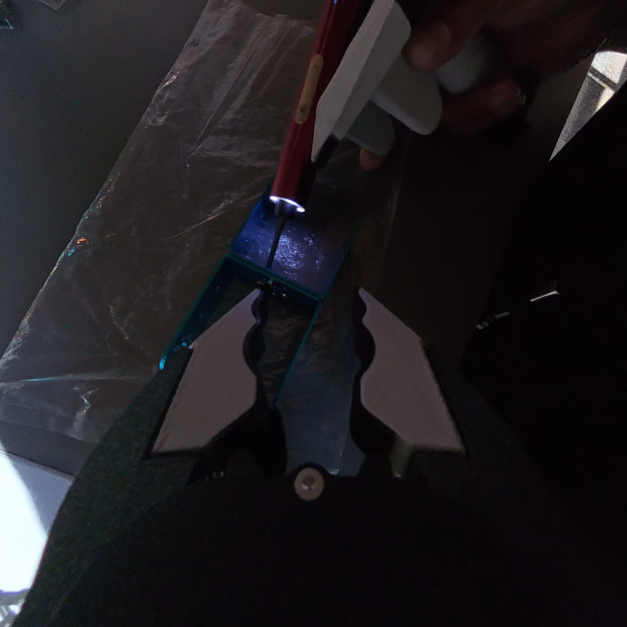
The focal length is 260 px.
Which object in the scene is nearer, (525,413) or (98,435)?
(98,435)

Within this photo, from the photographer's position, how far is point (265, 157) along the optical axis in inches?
6.94

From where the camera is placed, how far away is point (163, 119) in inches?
6.79

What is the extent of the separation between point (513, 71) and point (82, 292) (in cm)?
28.9

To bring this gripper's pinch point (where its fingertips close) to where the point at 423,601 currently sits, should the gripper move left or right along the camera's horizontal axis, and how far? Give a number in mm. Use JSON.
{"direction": "right", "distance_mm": 16}

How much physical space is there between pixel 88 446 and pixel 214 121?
204mm

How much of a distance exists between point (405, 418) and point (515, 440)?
0.025 m

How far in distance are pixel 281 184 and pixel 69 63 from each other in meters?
0.180

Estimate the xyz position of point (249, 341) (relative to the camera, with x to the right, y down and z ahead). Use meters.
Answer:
(-0.023, 0.010, 0.095)

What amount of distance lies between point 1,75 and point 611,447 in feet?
1.271

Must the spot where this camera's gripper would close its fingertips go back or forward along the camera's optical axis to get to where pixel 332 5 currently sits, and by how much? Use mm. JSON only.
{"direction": "back", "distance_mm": 32}

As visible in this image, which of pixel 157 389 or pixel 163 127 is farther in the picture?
pixel 163 127

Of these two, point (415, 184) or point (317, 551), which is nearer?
point (317, 551)

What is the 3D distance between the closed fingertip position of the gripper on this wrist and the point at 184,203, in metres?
0.096

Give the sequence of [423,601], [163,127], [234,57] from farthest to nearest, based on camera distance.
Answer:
[234,57] > [163,127] > [423,601]

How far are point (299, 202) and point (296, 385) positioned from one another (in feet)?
0.319

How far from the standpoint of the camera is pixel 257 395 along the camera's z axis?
7.4 centimetres

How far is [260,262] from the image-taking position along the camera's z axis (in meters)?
0.158

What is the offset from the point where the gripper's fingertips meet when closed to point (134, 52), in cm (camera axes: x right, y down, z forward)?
(-12.3, -16.5, 2.8)

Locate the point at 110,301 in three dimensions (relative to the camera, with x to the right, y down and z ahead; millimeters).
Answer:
(-110, -7, 143)

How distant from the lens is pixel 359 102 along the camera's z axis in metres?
0.118

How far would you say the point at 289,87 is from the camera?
0.632ft

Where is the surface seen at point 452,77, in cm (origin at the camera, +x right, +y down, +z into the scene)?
(8.4, -14.3, 15.9)

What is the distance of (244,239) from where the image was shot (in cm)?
15.3

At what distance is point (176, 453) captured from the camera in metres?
0.061

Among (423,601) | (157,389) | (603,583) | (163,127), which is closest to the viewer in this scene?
(423,601)

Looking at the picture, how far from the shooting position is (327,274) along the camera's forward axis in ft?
0.538
